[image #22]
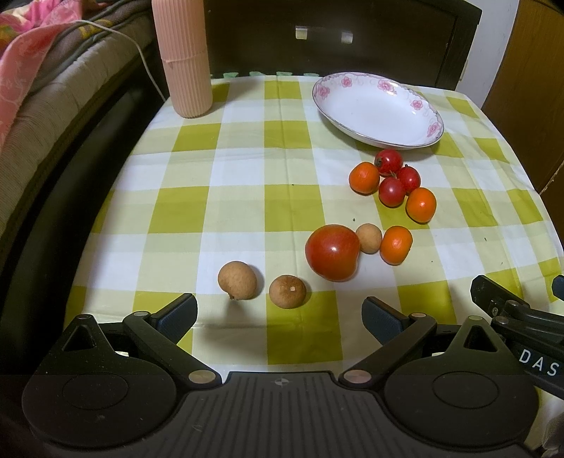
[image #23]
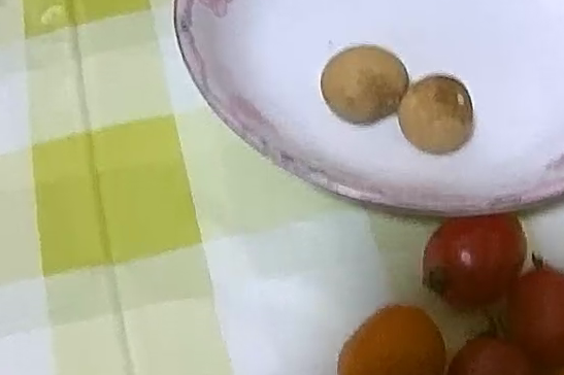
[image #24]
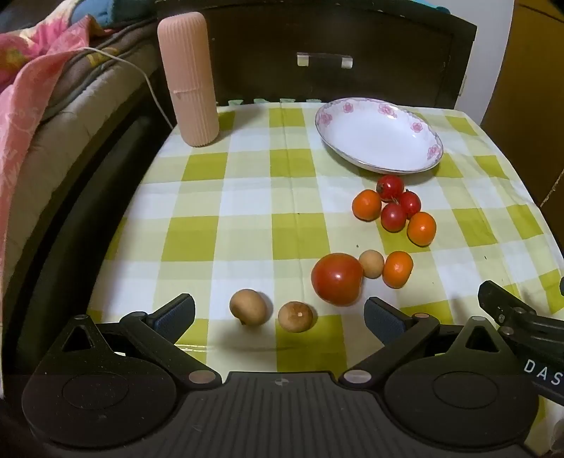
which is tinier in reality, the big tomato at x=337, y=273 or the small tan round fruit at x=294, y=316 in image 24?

the small tan round fruit

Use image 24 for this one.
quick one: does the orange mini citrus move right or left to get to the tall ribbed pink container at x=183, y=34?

left

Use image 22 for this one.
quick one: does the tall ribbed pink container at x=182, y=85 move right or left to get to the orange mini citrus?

right

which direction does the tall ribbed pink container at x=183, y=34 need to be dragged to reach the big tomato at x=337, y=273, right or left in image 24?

right

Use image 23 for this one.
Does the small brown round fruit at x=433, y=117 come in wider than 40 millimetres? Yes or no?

no

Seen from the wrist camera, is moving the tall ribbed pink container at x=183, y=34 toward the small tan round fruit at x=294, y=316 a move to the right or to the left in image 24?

right

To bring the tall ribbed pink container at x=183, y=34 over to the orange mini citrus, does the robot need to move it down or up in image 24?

down

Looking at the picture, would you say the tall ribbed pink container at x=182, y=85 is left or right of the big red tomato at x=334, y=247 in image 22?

left

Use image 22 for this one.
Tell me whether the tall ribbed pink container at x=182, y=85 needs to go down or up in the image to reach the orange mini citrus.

down

